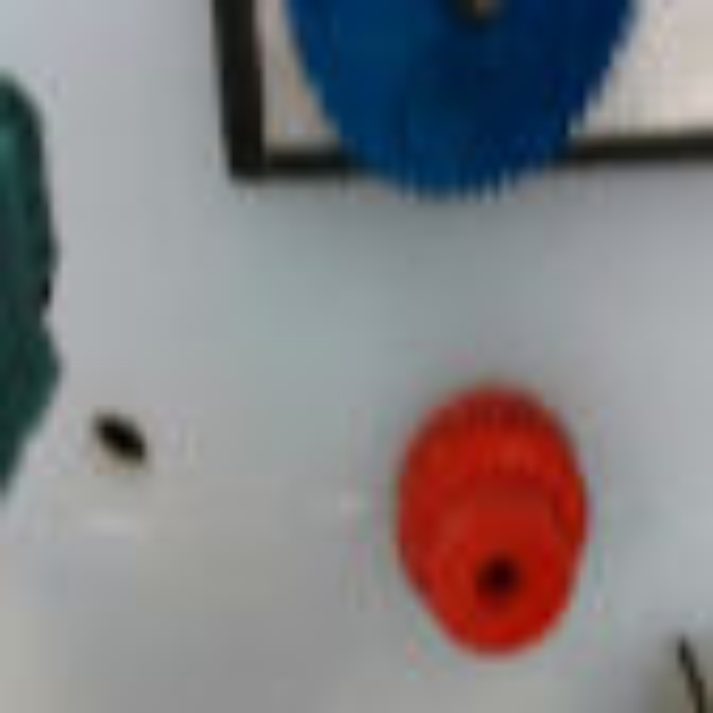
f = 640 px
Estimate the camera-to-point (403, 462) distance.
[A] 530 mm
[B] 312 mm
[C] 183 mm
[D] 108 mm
B

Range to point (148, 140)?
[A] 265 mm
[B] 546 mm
A

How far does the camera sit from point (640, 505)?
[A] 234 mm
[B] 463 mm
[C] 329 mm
C

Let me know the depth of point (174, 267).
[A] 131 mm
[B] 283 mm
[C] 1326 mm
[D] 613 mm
B

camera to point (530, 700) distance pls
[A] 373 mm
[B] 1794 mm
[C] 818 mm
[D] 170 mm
A

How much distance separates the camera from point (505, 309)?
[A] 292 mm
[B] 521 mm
A

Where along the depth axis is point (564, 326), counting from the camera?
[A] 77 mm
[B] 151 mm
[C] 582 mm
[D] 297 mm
D

